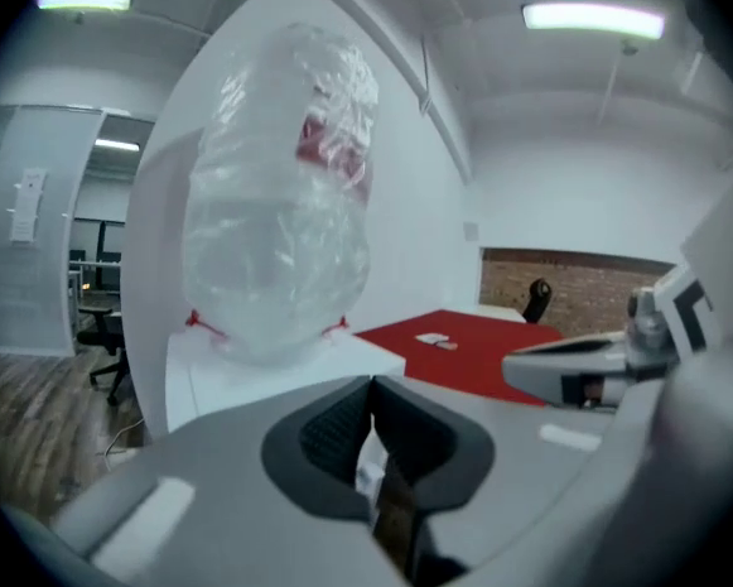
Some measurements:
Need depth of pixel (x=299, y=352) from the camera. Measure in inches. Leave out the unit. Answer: 8.8
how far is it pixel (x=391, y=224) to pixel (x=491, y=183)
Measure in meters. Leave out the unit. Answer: 1.958
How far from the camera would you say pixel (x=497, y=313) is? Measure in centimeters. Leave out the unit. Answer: 153.3
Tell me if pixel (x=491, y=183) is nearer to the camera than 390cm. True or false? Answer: true
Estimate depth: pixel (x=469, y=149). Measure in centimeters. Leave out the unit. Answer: 172.8
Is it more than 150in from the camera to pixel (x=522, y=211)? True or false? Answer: false
